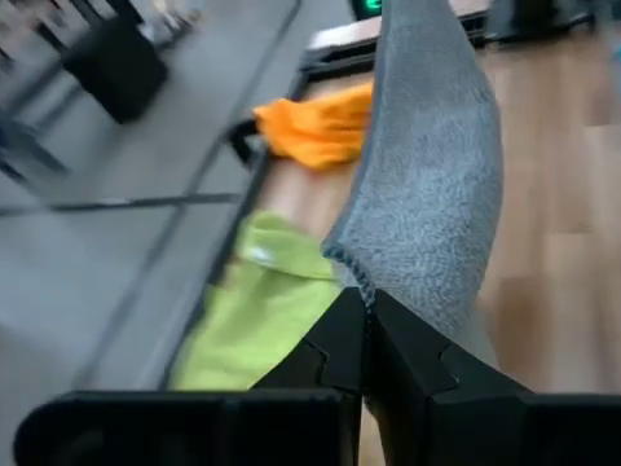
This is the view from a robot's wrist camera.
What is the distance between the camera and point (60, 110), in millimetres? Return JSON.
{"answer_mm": 3682}

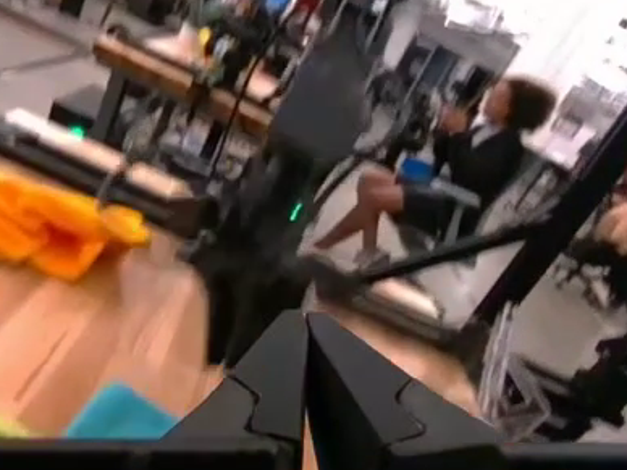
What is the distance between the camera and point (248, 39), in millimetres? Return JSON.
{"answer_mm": 1668}

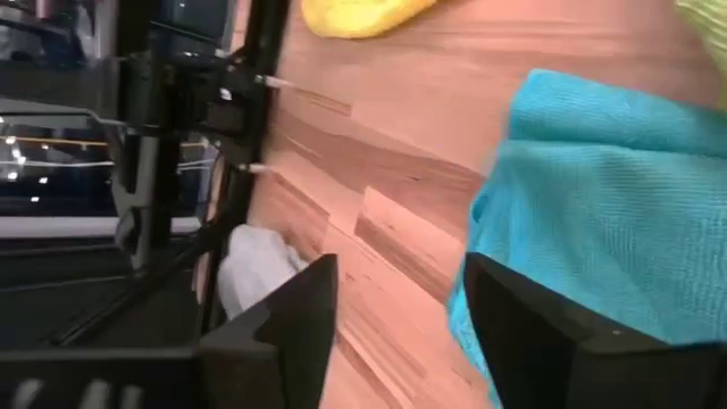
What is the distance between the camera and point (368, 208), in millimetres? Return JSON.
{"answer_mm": 302}

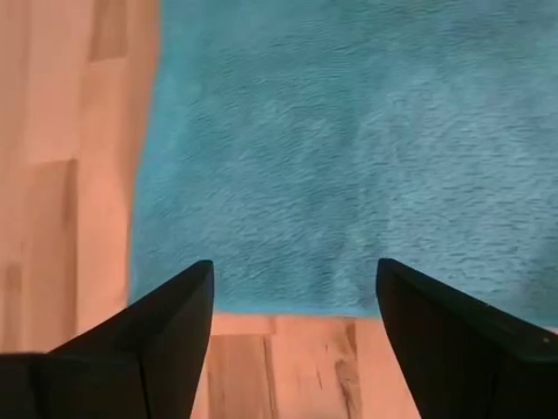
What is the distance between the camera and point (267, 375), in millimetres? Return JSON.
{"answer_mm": 215}

